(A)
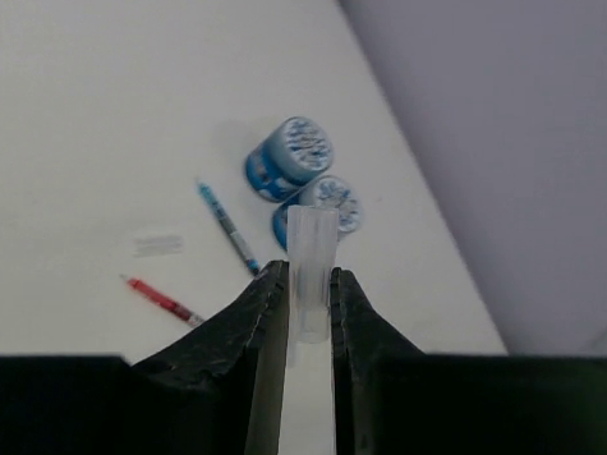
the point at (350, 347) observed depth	0.086 metres
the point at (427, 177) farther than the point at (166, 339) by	0.379 metres
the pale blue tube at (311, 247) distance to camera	0.151 metres
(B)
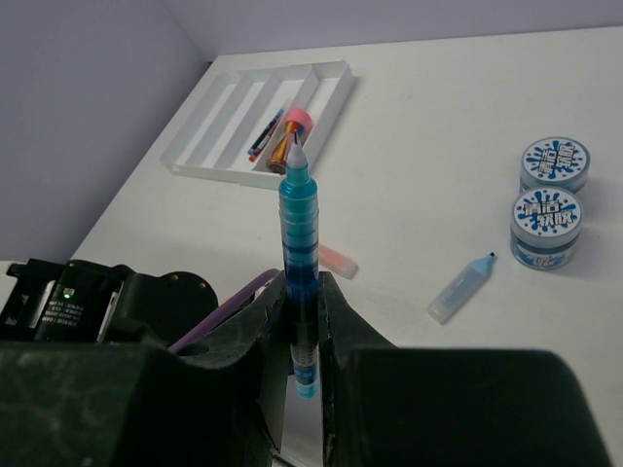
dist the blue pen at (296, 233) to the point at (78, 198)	0.876 metres
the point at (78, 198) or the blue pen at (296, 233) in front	the blue pen at (296, 233)
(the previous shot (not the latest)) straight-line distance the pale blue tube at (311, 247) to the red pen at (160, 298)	0.290 metres
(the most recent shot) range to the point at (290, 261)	0.105 metres
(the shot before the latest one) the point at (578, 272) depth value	0.651 metres
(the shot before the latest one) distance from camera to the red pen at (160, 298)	0.410 metres
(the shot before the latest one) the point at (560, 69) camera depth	0.620 metres
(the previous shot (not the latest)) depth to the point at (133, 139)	0.459 metres
